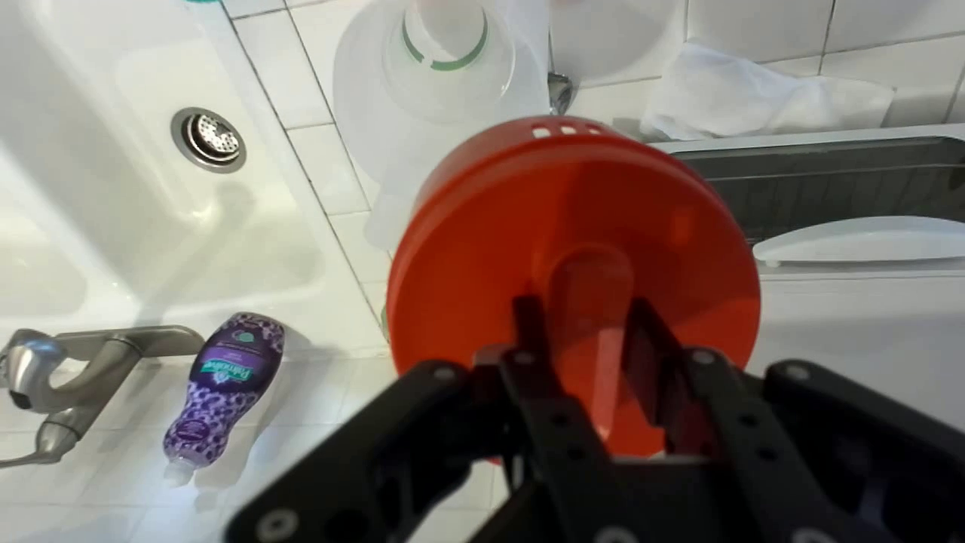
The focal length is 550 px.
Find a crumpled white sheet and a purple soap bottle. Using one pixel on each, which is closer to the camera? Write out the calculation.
Crumpled white sheet: at (754, 98), depth ≈ 48.6 cm
Purple soap bottle: at (224, 389), depth ≈ 69.8 cm
Comparison: 48.6 < 69.8
Closer: crumpled white sheet
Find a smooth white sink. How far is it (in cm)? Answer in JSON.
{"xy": [256, 249], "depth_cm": 86.6}
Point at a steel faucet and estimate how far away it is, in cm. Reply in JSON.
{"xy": [109, 369], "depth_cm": 81.3}
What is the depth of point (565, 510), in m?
0.074
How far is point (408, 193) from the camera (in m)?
0.370
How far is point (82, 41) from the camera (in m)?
0.750
